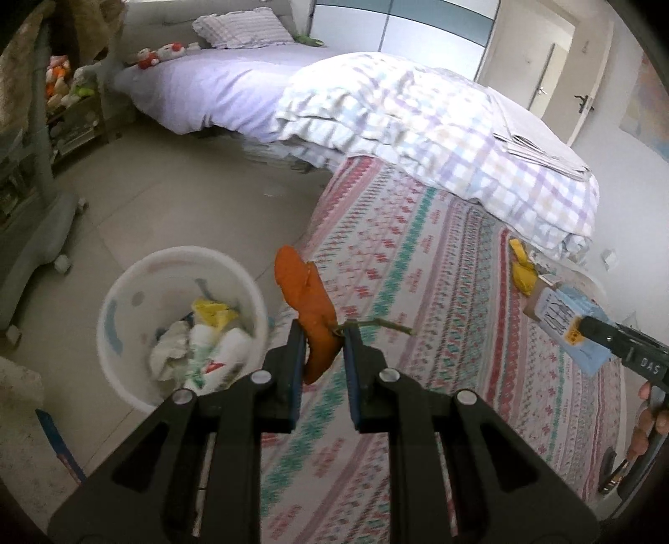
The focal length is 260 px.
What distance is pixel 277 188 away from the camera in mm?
845

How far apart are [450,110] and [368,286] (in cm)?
37.5

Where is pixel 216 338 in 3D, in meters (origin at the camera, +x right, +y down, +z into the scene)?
(-0.127, 0.088, 0.275)

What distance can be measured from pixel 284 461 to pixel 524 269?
16.36 inches

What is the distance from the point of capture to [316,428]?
0.573ft

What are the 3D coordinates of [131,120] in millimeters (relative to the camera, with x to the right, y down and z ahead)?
(-1188, -878, 1057)

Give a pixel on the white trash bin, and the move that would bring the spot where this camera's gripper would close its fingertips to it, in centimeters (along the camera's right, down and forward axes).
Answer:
(125, 288), offset (-22.1, -0.7, 9.1)

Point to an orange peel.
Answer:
[307, 297]

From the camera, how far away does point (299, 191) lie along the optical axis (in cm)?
85.5

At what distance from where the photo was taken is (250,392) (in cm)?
6.7

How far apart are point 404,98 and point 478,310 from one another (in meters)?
0.38

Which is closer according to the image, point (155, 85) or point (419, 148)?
point (419, 148)

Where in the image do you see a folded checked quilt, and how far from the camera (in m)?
(418, 121), 0.383 m

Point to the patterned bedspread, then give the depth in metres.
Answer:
(439, 293), 0.281 metres

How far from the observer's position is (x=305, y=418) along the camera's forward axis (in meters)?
0.18

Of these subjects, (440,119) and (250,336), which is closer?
(250,336)

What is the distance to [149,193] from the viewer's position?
0.73m

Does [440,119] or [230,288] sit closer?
[230,288]

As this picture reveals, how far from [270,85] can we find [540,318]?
0.70 meters

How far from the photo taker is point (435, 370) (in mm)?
220

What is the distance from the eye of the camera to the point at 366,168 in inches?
16.16
